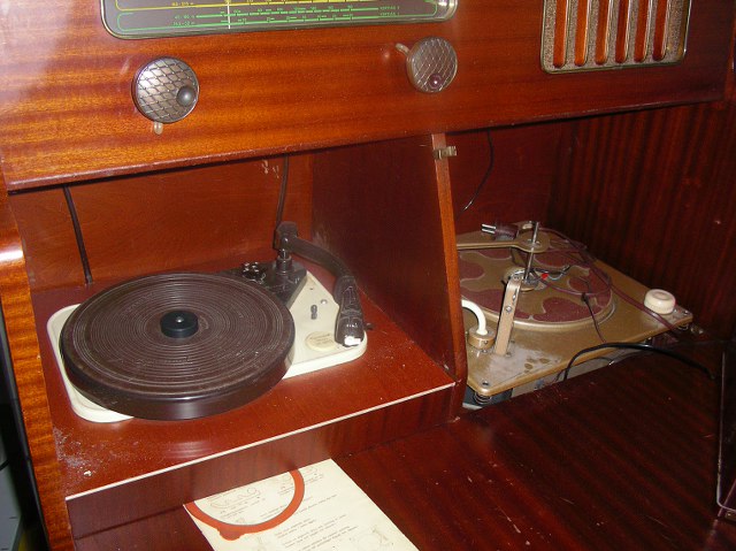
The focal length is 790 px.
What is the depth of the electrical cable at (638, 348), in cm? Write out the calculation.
Endpoints: (562, 371), (710, 370)
Actual span ~ 18.5 cm
Span in pixels = sqrt((710 - 562)**2 + (371 - 370)**2) = 148 px
Depth = focal length * actual span / span in pixels = 790 * 18.5 / 148 = 98.8 cm
